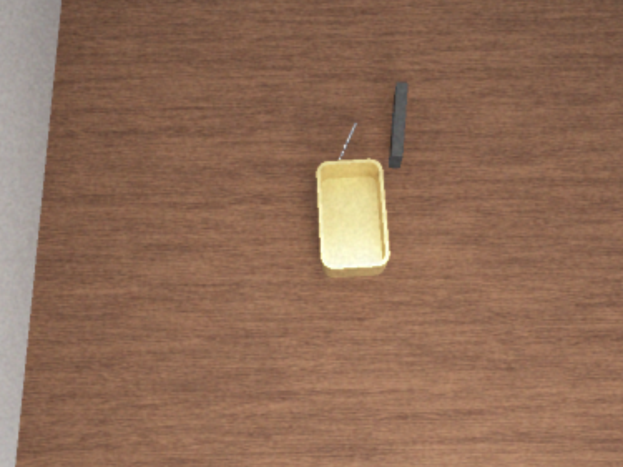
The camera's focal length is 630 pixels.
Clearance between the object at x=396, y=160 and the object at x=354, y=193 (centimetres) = 2.7
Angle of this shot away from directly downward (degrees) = 16
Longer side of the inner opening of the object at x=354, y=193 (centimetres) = 16.1
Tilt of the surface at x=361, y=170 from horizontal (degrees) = 87
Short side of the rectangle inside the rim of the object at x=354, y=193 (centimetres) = 9.2
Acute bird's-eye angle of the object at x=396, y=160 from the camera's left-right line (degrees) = 84
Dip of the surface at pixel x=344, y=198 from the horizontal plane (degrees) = 0
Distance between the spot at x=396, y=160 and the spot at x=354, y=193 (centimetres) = 8.6
